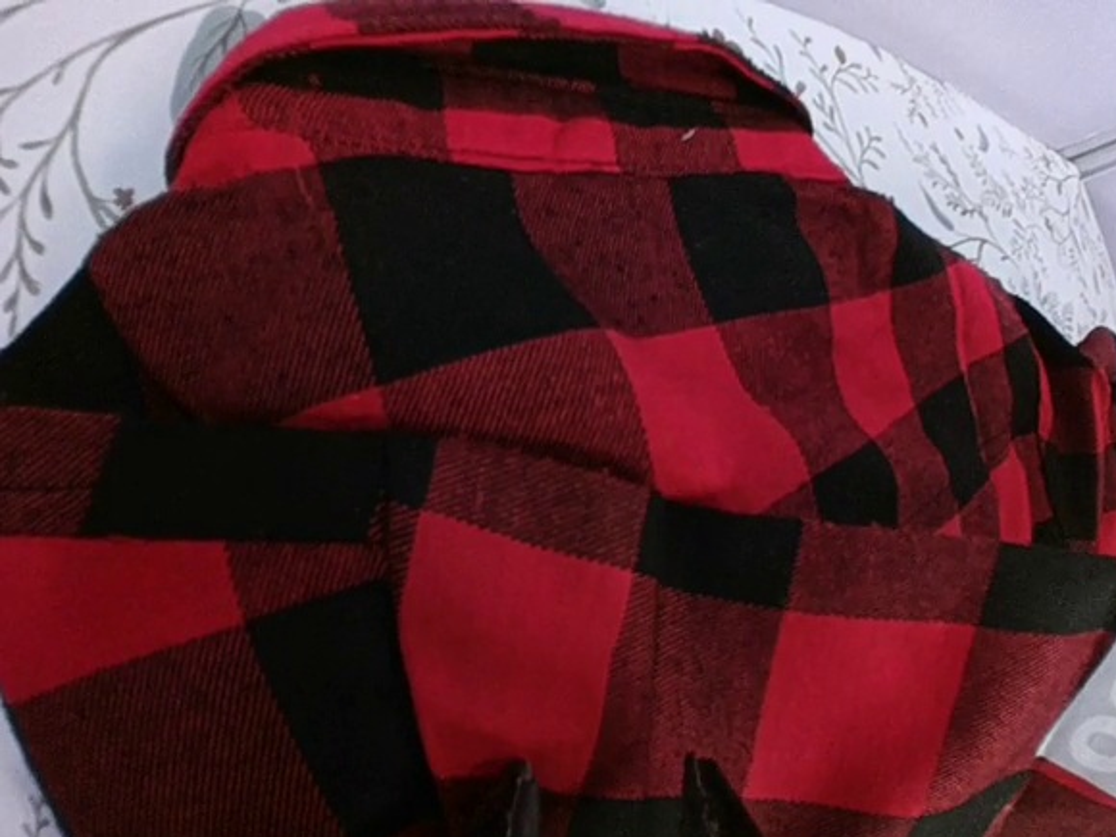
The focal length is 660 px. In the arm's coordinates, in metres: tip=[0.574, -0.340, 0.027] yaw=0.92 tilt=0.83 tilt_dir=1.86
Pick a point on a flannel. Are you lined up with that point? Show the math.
Flannel: pixel (510, 412)
Where the gripper would land if it went straight down: (595, 777)
Error right in the picture: about -0.016 m
Error up in the picture: about 0.058 m
Picture right, in the arm's axes = (cos(yaw), sin(yaw)) = (cos(0.92), sin(0.92)) = (0.606, 0.796)
Picture up, in the arm's axes = (-sin(yaw), cos(yaw)) = (-0.796, 0.606)
Move = error right * picture right + error up * picture up = -0.016 * (0.606, 0.796) + 0.058 * (-0.796, 0.606) = (-0.056, 0.022) m
Target = tip + move = (0.574, -0.340) + (-0.056, 0.022) = (0.518, -0.318) m
Distance to move = sqrt((-0.056)^2 + 0.022^2) = 0.060 m
Lined up (within 0.02 m)? 0.060 >= 0.02, so no
